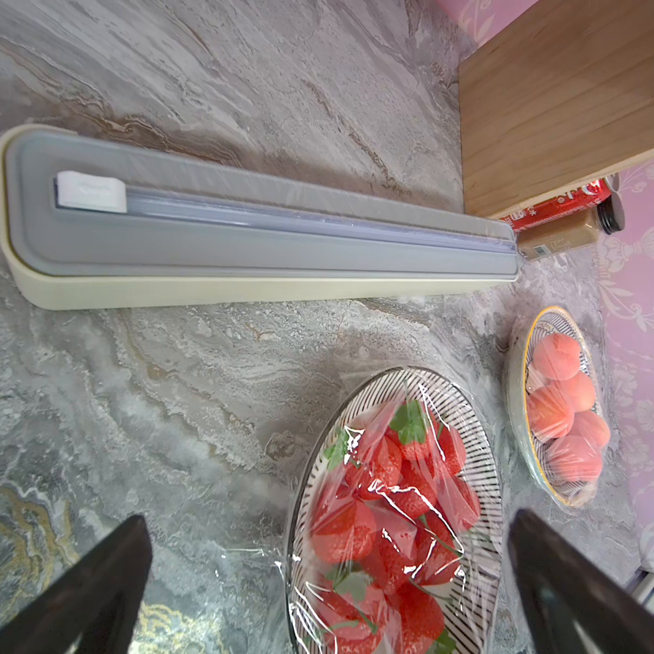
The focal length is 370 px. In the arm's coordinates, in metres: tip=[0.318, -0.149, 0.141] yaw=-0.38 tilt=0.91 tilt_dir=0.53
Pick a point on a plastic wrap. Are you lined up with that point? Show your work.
Plastic wrap: at (395, 532)
Going straight down, the gripper lands at: (180, 466)
Offset right in the image ≈ 0.118 m
Offset up in the image ≈ -0.042 m
Image right, in the arm's axes = (cos(yaw), sin(yaw)) = (cos(-0.38), sin(-0.38)) = (0.929, -0.371)
Image up, in the arm's axes = (-sin(yaw), cos(yaw)) = (0.371, 0.929)
Move = offset right × image right + offset up × image up = 0.118 × (0.929, -0.371) + (-0.042) × (0.371, 0.929) = (0.094, -0.083) m
Target = tip + move = (0.318, -0.149) + (0.094, -0.083) = (0.412, -0.232) m
Distance to move = √(0.094² + (-0.083)²) = 0.125 m
Lined up (within 0.02 m)? 0.125 ≥ 0.02, so no
